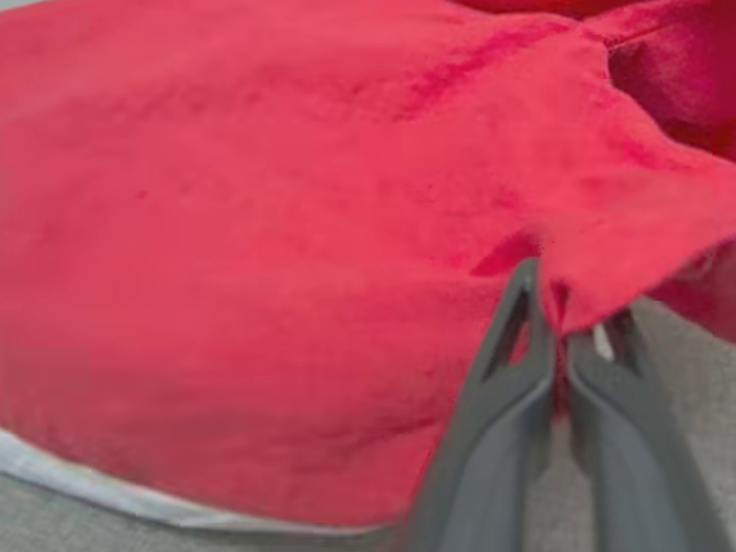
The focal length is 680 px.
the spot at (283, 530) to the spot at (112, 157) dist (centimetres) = 9.6
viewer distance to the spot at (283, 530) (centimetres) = 16.8
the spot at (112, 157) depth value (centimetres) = 17.8
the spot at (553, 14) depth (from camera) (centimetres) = 20.2
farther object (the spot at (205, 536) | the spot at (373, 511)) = spot at (205, 536)
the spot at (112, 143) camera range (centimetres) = 18.0
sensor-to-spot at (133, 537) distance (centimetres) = 18.0
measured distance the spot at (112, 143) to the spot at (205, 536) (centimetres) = 9.5
